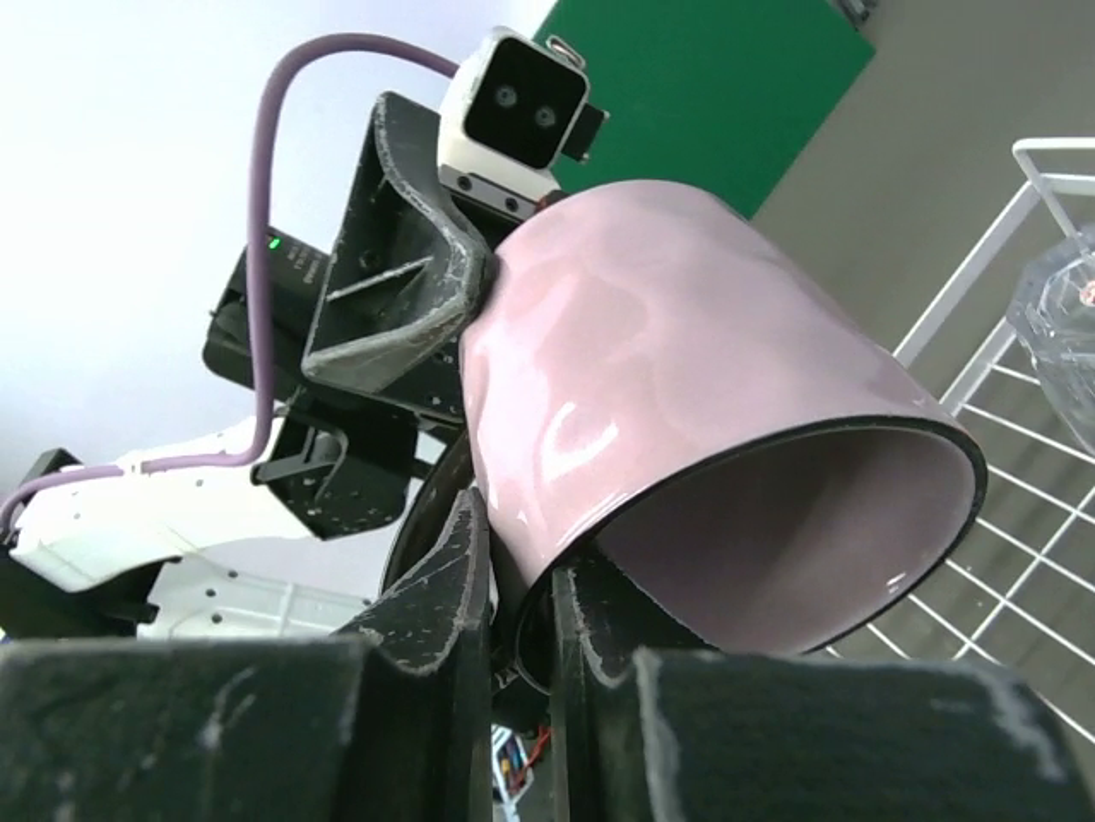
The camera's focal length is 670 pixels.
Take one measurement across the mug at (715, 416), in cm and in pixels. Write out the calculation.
Real size ≈ 8.9 cm
Edges: (466, 416), (950, 416)
Size in pixels = 950 - 466 = 484 px
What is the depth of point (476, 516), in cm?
12.3
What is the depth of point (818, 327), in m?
0.118
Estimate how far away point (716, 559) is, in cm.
16.6
